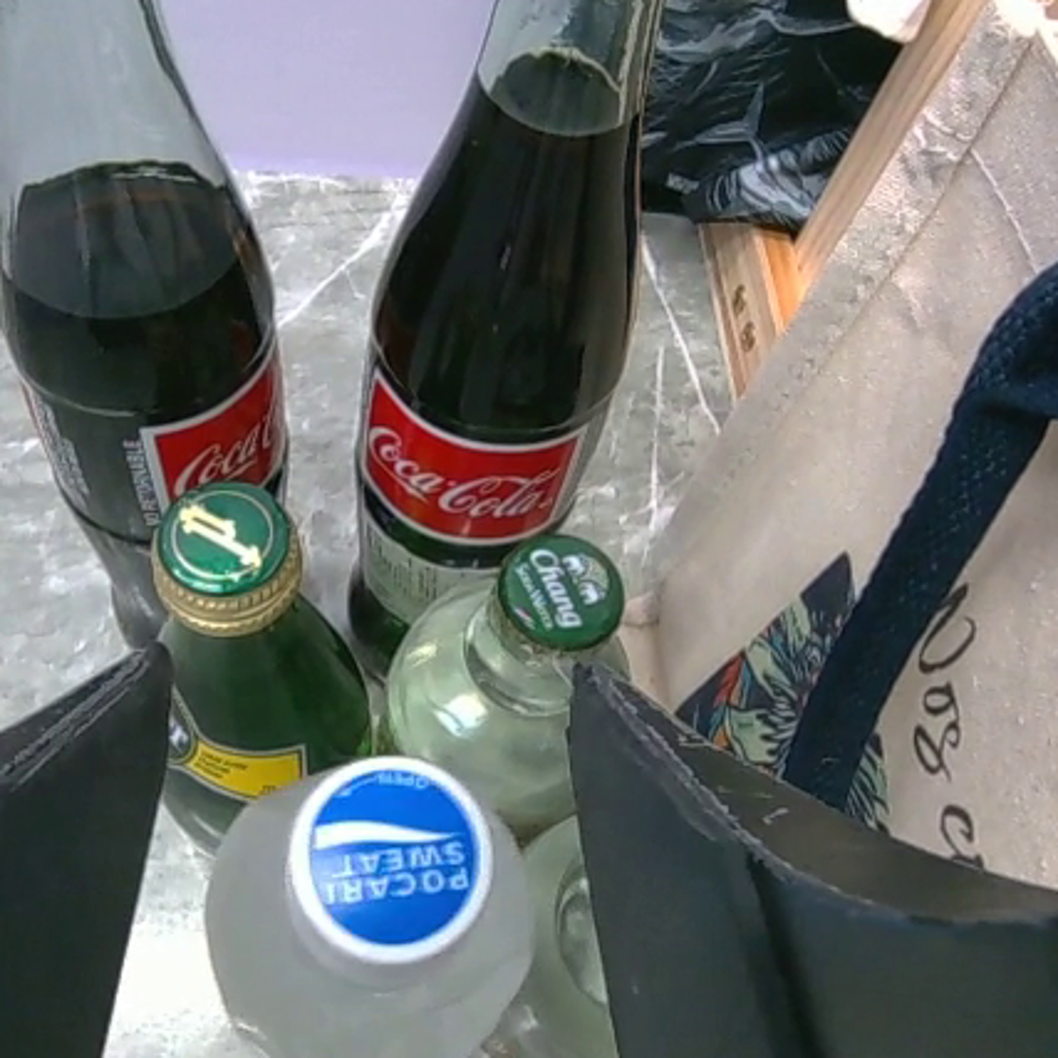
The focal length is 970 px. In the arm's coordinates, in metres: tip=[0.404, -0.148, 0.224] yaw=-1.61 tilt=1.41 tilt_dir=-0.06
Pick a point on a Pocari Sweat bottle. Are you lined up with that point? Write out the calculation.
Pocari Sweat bottle: at (370, 915)
Spot straight below the gripper: (321, 924)
Gap right in the image ≈ 0.002 m
Gap up in the image ≈ -0.033 m
Image right, in the arm's axes = (cos(yaw), sin(yaw)) = (cos(-1.61), sin(-1.61)) = (-0.039, -0.999)
Image up, in the arm's axes = (-sin(yaw), cos(yaw)) = (0.999, -0.039)
Move = gap right × image right + gap up × image up = 0.002 × (-0.039, -0.999) + (-0.033) × (0.999, -0.039) = (-0.033, -0.001) m
Goal = tip + move = (0.404, -0.148) + (-0.033, -0.001) = (0.371, -0.149) m
Length of the move = √((-0.033)² + (-0.001)²) = 0.033 m
Lined up (within 0.02 m)? 0.033 ≥ 0.02, so no
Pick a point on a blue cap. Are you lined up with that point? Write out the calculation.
Blue cap: at (392, 843)
Spot straight below the gripper: (321, 924)
Gap right in the image ≈ 0.005 m
Gap up in the image ≈ -0.023 m, ignoring height (the point only appears above the landing spot because of the viewpoint)
Image right, in the arm's axes = (cos(yaw), sin(yaw)) = (cos(-1.61), sin(-1.61)) = (-0.039, -0.999)
Image up, in the arm's axes = (-sin(yaw), cos(yaw)) = (0.999, -0.039)
Move = gap right × image right + gap up × image up = 0.005 × (-0.039, -0.999) + (-0.023) × (0.999, -0.039) = (-0.023, -0.004) m
Goal = tip + move = (0.404, -0.148) + (-0.023, -0.004) = (0.381, -0.152) m
Length of the move = √((-0.023)² + (-0.004)²) = 0.023 m
Lined up (within 0.02 m)? 0.023 ≥ 0.02, so no
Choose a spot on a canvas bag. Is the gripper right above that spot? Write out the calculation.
Canvas bag: at (1036, 754)
Spot straight below the gripper: (321, 924)
Gap right in the image ≈ 0.101 m
Gap up in the image ≈ -0.011 m, ignoring height (the point only appears above the landing spot because of the viewpoint)
Image right, in the arm's axes = (cos(yaw), sin(yaw)) = (cos(-1.61), sin(-1.61)) = (-0.039, -0.999)
Image up, in the arm's axes = (-sin(yaw), cos(yaw)) = (0.999, -0.039)
Move = gap right × image right + gap up × image up = 0.101 × (-0.039, -0.999) + (-0.011) × (0.999, -0.039) = (-0.015, -0.100) m
Goal = tip + move = (0.404, -0.148) + (-0.015, -0.100) = (0.389, -0.248) m
Length of the move = √((-0.015)² + (-0.100)²) = 0.101 m
Lined up (within 0.02 m)? 0.101 ≥ 0.02, so no
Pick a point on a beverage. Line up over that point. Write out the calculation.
Beverage: at (506, 291)
Spot straight below the gripper: (321, 924)
Gap right in the image ≈ 0.025 m
Gap up in the image ≈ 0.084 m
Image right, in the arm's axes = (cos(yaw), sin(yaw)) = (cos(-1.61), sin(-1.61)) = (-0.039, -0.999)
Image up, in the arm's axes = (-sin(yaw), cos(yaw)) = (0.999, -0.039)
Move = gap right × image right + gap up × image up = 0.025 × (-0.039, -0.999) + 0.084 × (0.999, -0.039) = (0.083, -0.028) m
Goal = tip + move = (0.404, -0.148) + (0.083, -0.028) = (0.487, -0.176) m
Length of the move = √(0.083² + (-0.028)²) = 0.088 m
Already lined up (within 0.02 m)? 0.088 ≥ 0.02, so no
